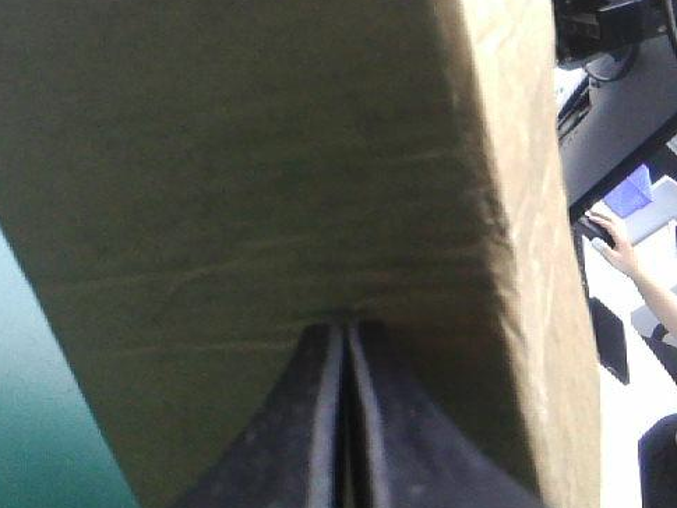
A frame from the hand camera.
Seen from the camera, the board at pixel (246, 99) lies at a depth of 0.105 meters.
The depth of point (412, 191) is 0.105 meters.
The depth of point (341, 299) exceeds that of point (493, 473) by 0.044 meters.
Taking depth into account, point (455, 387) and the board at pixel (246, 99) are 0.061 meters apart.
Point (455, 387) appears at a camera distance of 0.122 meters.
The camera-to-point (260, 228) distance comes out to 0.116 meters.
